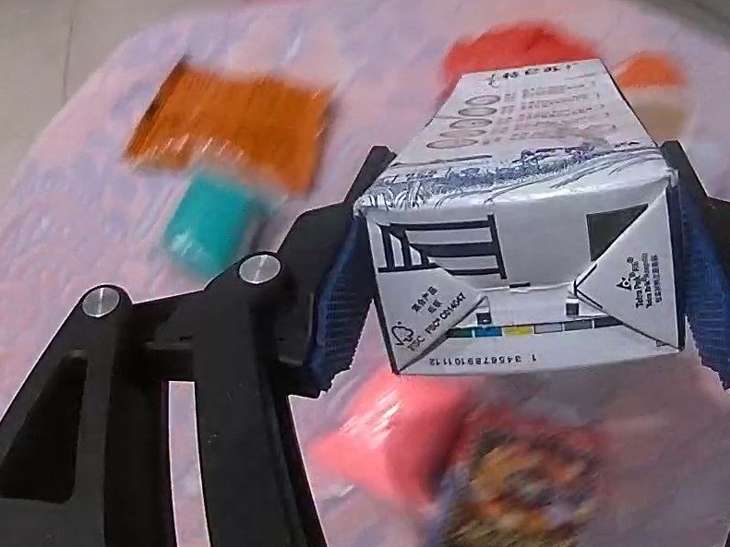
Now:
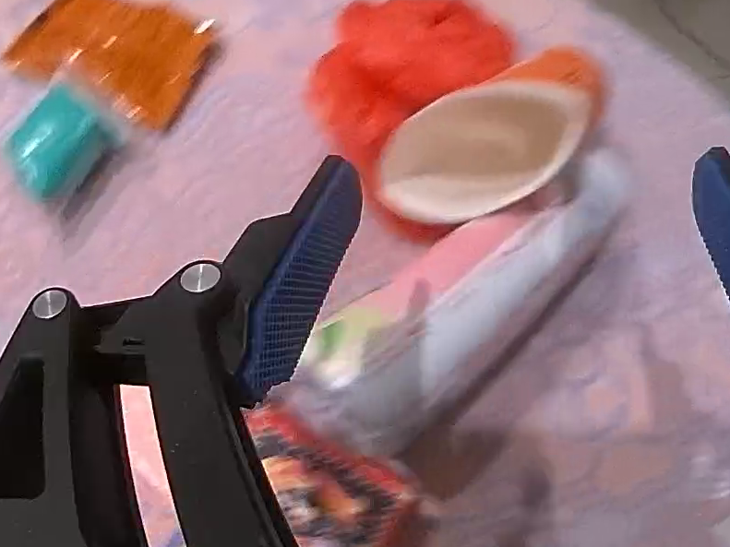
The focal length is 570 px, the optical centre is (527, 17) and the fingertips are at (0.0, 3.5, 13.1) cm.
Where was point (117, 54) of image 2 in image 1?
[243, 132]
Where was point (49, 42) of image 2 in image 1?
[168, 133]
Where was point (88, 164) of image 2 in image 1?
[249, 238]
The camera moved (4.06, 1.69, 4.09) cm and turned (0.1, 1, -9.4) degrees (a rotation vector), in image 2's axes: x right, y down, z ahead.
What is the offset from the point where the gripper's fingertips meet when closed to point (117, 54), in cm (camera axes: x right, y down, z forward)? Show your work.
Same point in image 1: (243, 132)
Lens distortion: too large to triangulate
Depth by eye ≈ 23.3 cm
Right of the camera ≈ -20.8 cm
Down from the camera ≈ 1.9 cm
From the fingertips = (right, down, depth) - fingertips = (-20.8, 1.9, 23.3) - (0.0, 3.5, 13.1) = (-20.8, -1.6, 10.2) cm
Between the fingers? no
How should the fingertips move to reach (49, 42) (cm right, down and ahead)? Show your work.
Same point in image 1: (168, 133)
Lens distortion: too large to triangulate
Depth by eye ≈ 21.7 cm
Right of the camera ≈ -24.8 cm
Down from the camera ≈ 1.3 cm
From the fingertips = (right, down, depth) - fingertips = (-24.8, 1.3, 21.7) - (0.0, 3.5, 13.1) = (-24.8, -2.2, 8.6) cm
Between the fingers? no
